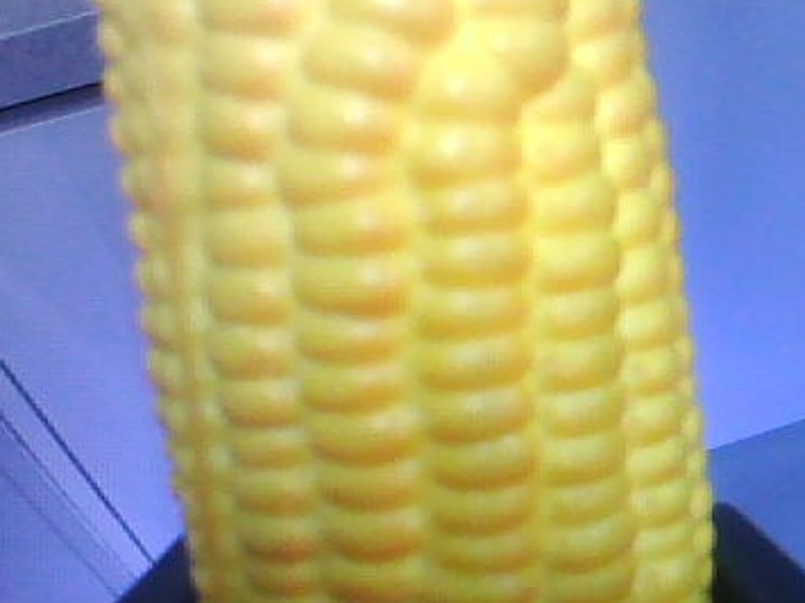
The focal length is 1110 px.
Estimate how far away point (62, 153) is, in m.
0.57
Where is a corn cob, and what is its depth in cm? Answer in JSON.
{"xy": [386, 130], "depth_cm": 7.6}
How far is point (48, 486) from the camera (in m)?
0.80
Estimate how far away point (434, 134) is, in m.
0.08
